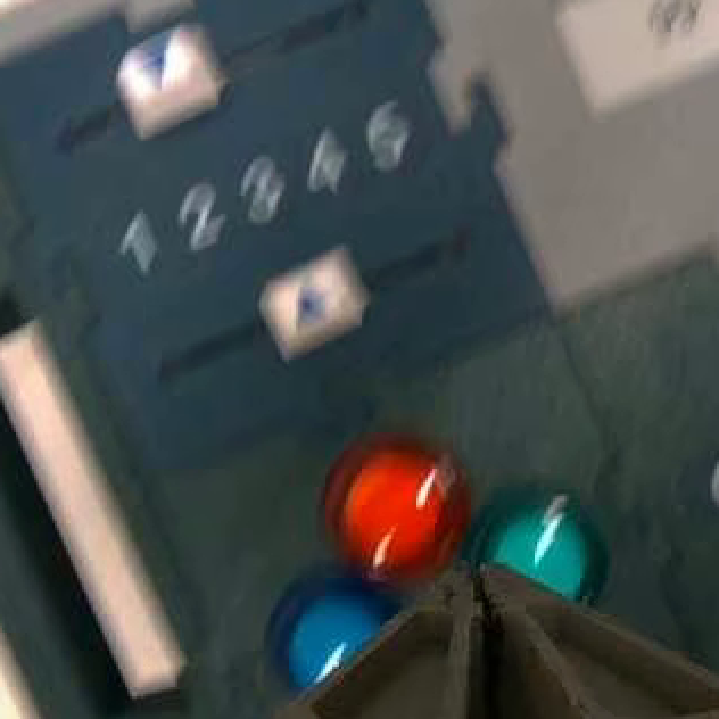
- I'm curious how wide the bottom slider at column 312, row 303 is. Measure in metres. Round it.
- approx. 0.02 m
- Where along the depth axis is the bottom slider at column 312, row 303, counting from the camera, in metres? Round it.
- approx. 0.21 m
